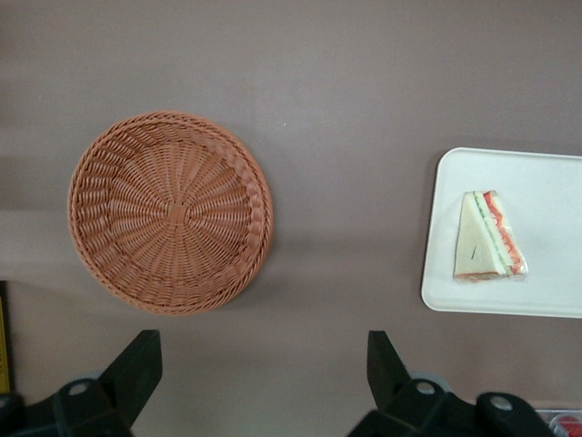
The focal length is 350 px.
**Question:** Which is farther from the spot the photo was taken from, the point at [95, 405] or the point at [203, 163]?
**Answer:** The point at [203, 163].

**Question:** For this image, determine the depth of the point at [416, 121]. In inches, please.
**Answer:** 21.3 in.

**Question:** Relative to the camera, is the point at [116, 342] nearer than the point at [379, 419]? Answer yes or no.
**Answer:** No.

**Question:** Find the distance between the point at [421, 213] and the camera. In inches, please.
**Answer:** 22.3 in.

**Question:** Measure the straight-line distance from the point at [116, 342] to the point at [421, 213]. In inches, please.
**Answer:** 21.5 in.

**Question:** Measure the straight-line distance from the point at [20, 116] to the point at [203, 163]. In inches, please.
**Answer:** 11.1 in.

